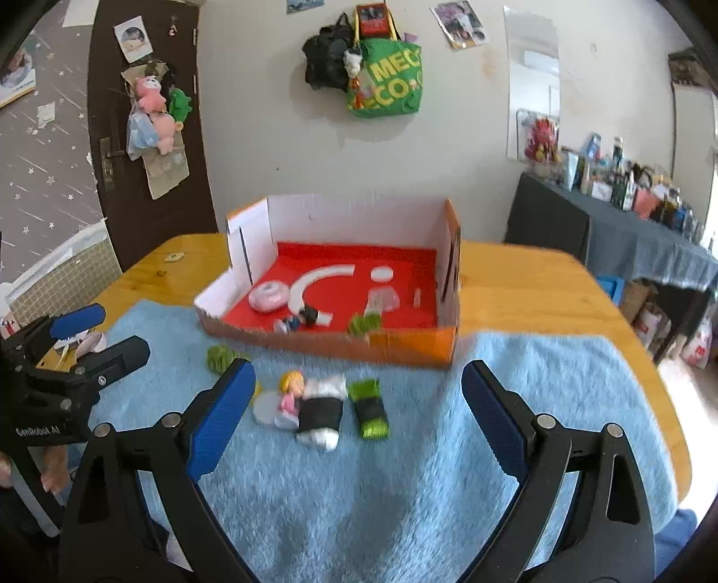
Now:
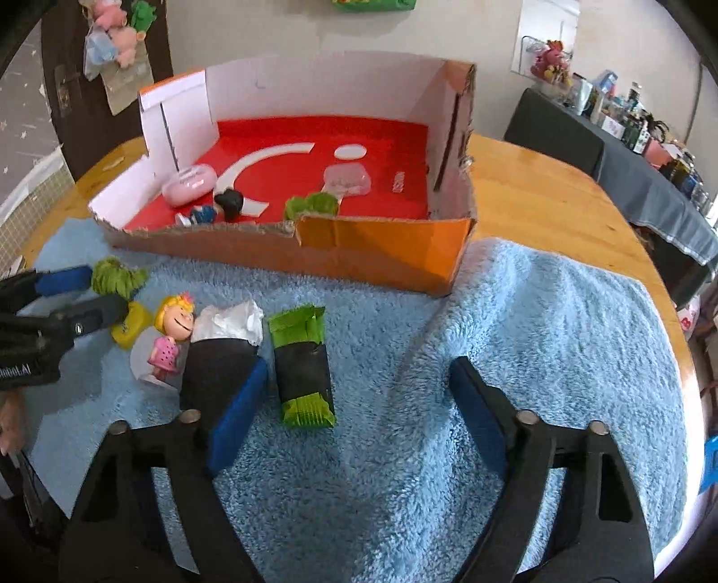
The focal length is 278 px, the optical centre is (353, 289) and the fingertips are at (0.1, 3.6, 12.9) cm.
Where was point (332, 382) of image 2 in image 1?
[386, 417]
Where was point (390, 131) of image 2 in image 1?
[409, 256]
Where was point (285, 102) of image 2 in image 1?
[330, 231]
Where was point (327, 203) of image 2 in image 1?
[377, 320]
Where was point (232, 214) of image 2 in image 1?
[310, 323]
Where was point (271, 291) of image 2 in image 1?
[345, 370]
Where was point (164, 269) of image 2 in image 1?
[264, 355]
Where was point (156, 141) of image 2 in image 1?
[237, 258]
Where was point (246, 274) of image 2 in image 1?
[326, 361]
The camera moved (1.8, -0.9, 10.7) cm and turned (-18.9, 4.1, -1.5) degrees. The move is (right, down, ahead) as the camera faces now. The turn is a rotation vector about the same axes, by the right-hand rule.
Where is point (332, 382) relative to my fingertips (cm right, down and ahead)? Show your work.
Same point in image 1: (386, 417)
Lens distortion: too large to triangulate
Estimated depth ≈ 11.4 cm
Right of the camera ≈ -0.9 cm
Down from the camera ≈ 4.0 cm
Offset = (right, down, depth) − fingertips = (-0.9, 4.0, 11.4) − (0.1, 3.6, 12.9) = (-1.0, 0.4, -1.5) cm
Would closing now pinch that exact spot? yes
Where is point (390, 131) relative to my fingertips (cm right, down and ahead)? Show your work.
Same point in image 1: (409, 256)
Lens distortion: too large to triangulate
Estimated depth ≈ 24.1 cm
Right of the camera ≈ 3.7 cm
Down from the camera ≈ -15.6 cm
Offset = (right, down, depth) − fingertips = (3.7, -15.6, 24.1) − (0.1, 3.6, 12.9) = (3.6, -19.2, 11.2) cm
Would closing now pinch that exact spot? no
